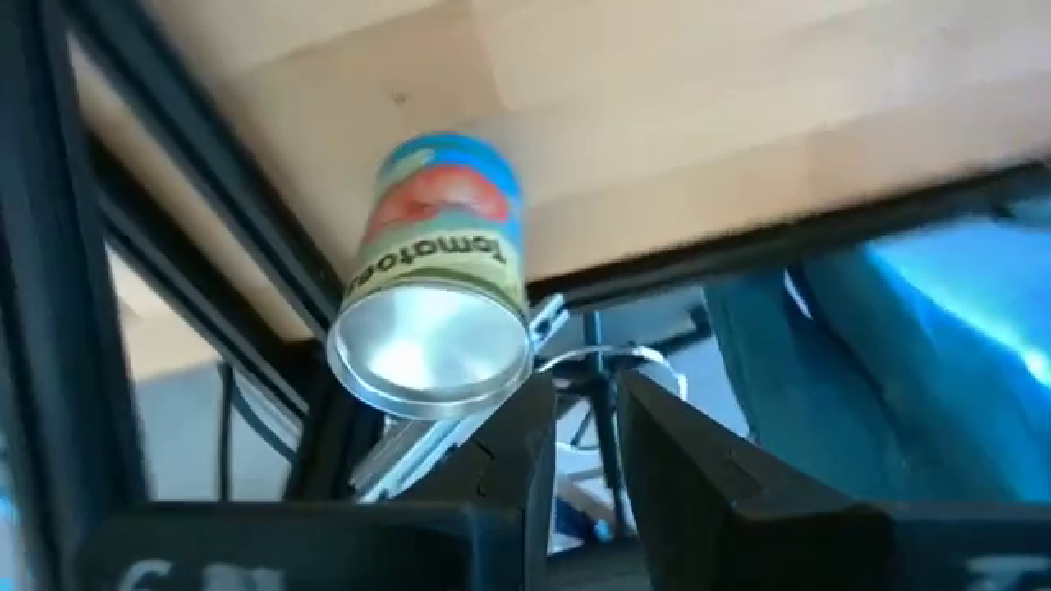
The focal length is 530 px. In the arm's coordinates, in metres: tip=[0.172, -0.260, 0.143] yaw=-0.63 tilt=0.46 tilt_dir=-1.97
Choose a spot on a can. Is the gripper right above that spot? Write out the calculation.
Can: at (429, 347)
Spot straight below the gripper: (513, 79)
Offset right in the picture ~ -0.039 m
Offset up in the picture ~ -0.050 m
Picture right, in the arm's axes = (cos(yaw), sin(yaw)) = (cos(-0.63), sin(-0.63)) = (0.808, -0.589)
Picture up, in the arm's axes = (-sin(yaw), cos(yaw)) = (0.589, 0.808)
Move = offset right * picture right + offset up * picture up = -0.039 * (0.808, -0.589) + (-0.050) * (0.589, 0.808) = (-0.061, -0.017) m
Target = tip + move = (0.172, -0.260) + (-0.061, -0.017) = (0.111, -0.277) m
Distance to move = sqrt((-0.061)**2 + (-0.017)**2) = 0.063 m
Lined up (within 0.02 m)? 0.063 >= 0.02, so no
